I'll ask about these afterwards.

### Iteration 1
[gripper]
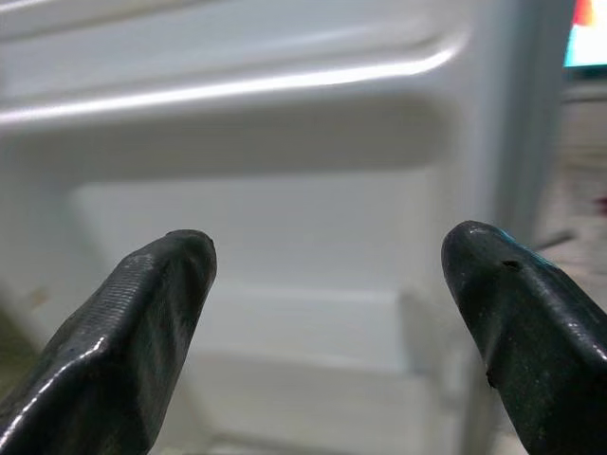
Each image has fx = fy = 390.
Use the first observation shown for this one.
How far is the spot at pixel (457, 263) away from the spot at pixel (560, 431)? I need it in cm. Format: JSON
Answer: {"value_cm": 4.0}
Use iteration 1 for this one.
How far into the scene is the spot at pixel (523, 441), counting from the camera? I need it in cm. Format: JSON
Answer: {"value_cm": 7.1}

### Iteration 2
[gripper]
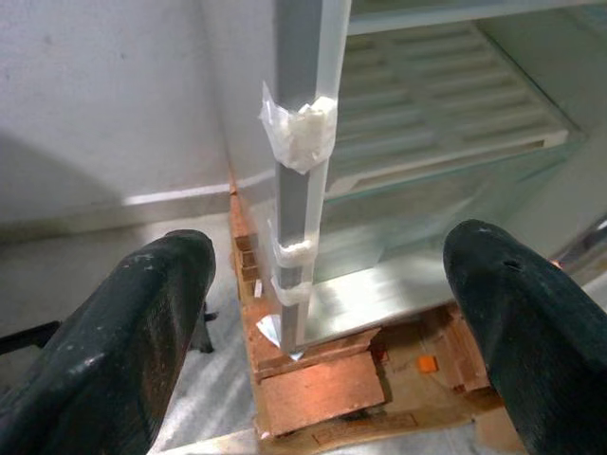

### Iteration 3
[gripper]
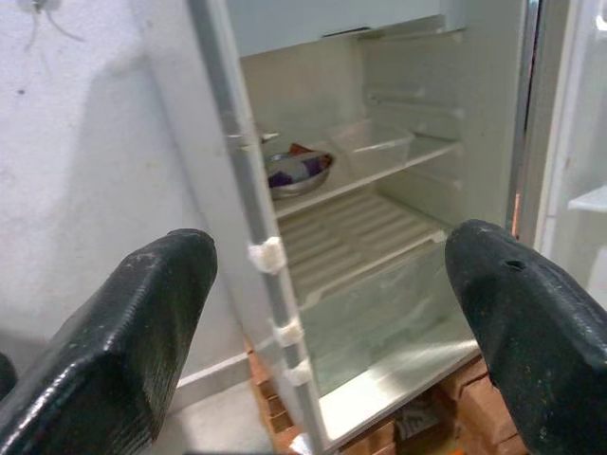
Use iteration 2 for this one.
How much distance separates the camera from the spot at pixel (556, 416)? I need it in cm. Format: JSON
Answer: {"value_cm": 6.2}
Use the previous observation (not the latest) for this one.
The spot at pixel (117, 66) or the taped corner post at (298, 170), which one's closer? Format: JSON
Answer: {"value": "taped corner post at (298, 170)"}
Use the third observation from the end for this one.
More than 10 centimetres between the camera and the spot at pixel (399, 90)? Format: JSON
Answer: {"value": true}
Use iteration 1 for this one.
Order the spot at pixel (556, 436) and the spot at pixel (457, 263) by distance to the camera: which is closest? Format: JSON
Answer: {"value": "spot at pixel (556, 436)"}
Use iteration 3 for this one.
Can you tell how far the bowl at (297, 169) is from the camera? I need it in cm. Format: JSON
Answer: {"value_cm": 57.8}
